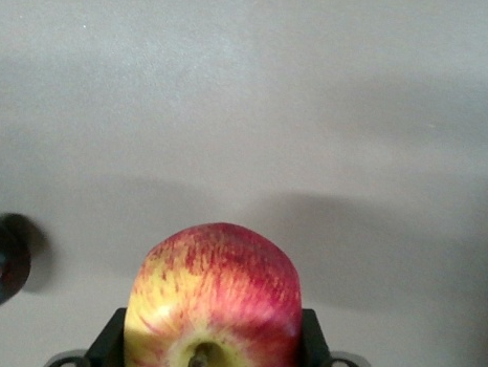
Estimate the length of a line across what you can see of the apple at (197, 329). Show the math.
Real size: about 5.8 cm
Edges: (125, 329), (300, 329)
Size in the image = 300 - 125 = 175 px
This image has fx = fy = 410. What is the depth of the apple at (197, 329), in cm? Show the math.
Depth = focal length * real size / size in the image = 410 * 5.8 / 175 = 13.6 cm
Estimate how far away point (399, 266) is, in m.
0.244
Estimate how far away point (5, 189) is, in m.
0.281
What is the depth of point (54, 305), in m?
0.299
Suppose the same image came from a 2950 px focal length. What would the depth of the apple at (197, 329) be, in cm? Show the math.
Depth = focal length * real size / size in the image = 2950 * 5.8 / 175 = 97.8 cm
